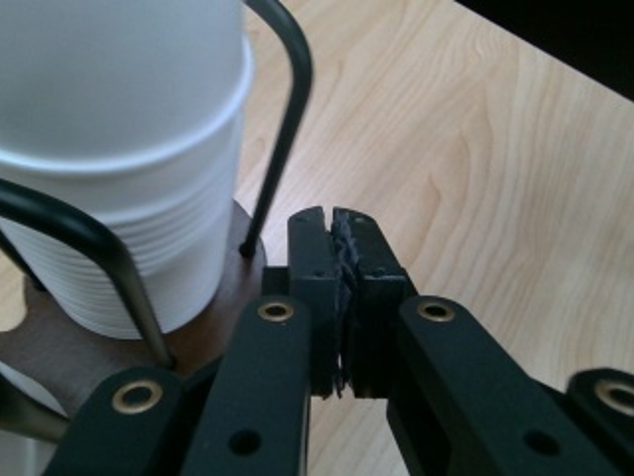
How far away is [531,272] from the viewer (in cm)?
25.9

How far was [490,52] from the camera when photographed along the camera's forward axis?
1.181 ft

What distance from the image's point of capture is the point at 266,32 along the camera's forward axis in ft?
1.013

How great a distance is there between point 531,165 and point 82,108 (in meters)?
0.299

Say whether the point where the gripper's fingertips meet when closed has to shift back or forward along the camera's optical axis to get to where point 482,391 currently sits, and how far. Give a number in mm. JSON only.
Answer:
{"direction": "back", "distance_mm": 56}

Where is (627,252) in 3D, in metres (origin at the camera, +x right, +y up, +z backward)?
(0.196, -0.009, -0.286)

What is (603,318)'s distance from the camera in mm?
256

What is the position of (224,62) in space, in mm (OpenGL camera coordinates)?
(-20, 38, -92)

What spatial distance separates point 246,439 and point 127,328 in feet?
0.425

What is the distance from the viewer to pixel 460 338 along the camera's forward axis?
6.8 cm

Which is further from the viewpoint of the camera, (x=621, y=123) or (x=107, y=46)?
(x=621, y=123)

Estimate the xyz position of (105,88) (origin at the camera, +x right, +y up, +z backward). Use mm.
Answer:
(-38, 27, -74)

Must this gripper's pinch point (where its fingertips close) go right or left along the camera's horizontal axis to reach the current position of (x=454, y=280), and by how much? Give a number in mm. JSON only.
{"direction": "right", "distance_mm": 74}

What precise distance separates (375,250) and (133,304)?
0.061 metres

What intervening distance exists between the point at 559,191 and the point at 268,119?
0.199m

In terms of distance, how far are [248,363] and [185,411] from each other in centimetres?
1.1

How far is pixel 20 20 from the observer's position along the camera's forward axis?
0.061 meters

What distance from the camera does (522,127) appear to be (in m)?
0.322

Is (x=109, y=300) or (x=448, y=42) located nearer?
(x=109, y=300)

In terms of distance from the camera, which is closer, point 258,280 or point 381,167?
point 258,280

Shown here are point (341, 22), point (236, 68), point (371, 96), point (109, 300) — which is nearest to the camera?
point (236, 68)

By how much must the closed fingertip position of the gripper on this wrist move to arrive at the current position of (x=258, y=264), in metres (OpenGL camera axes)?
(-0.030, -0.011, -0.094)

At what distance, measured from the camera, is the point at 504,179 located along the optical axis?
292 millimetres

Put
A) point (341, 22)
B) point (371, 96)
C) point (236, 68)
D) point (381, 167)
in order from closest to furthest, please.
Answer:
1. point (236, 68)
2. point (381, 167)
3. point (371, 96)
4. point (341, 22)

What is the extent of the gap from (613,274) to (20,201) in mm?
309

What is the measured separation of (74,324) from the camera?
171 mm

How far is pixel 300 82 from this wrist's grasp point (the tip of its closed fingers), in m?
0.047
